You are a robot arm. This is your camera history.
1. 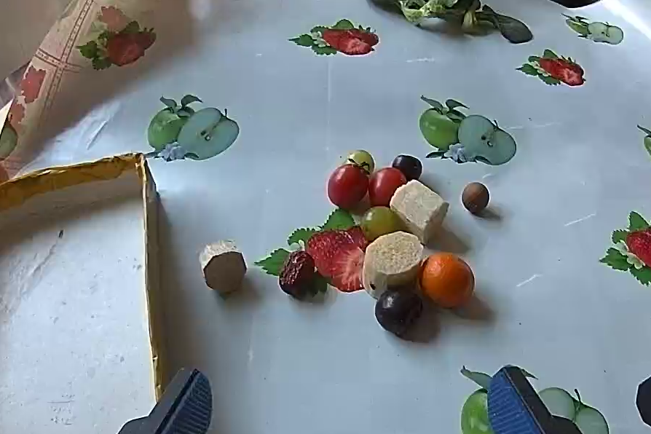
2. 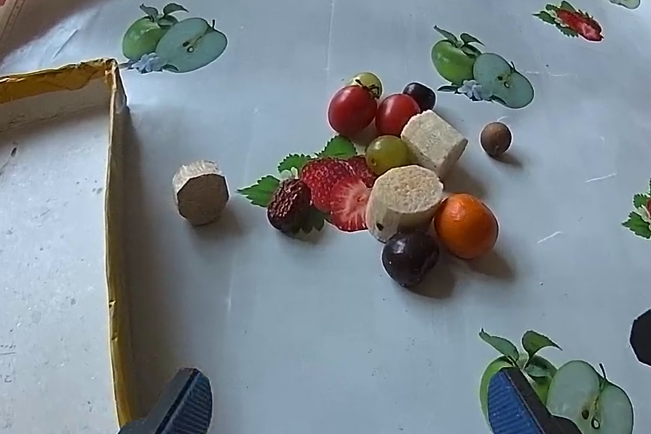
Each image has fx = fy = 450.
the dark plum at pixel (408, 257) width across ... 3.1 cm
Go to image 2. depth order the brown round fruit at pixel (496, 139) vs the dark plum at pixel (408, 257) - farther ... the brown round fruit
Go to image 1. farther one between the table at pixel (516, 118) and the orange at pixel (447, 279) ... the table
